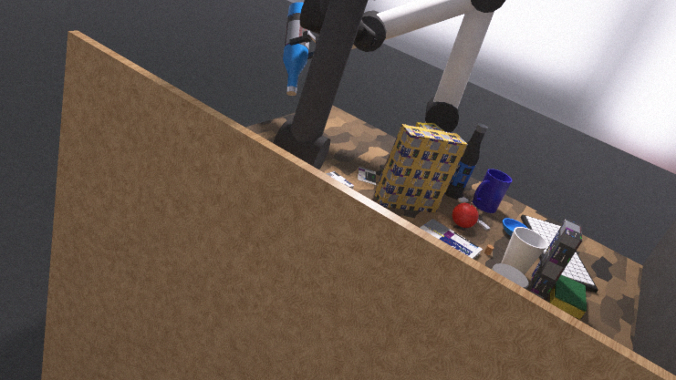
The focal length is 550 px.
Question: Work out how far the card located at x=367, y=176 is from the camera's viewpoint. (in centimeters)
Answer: 159

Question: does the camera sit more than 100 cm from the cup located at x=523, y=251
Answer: Yes

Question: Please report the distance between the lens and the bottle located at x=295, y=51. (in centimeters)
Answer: 165

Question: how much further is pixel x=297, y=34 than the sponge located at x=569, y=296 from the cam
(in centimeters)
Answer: 36

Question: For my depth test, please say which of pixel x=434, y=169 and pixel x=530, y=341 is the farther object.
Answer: pixel x=434, y=169

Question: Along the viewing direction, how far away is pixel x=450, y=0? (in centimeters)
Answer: 150

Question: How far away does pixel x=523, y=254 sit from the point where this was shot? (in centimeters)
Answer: 132

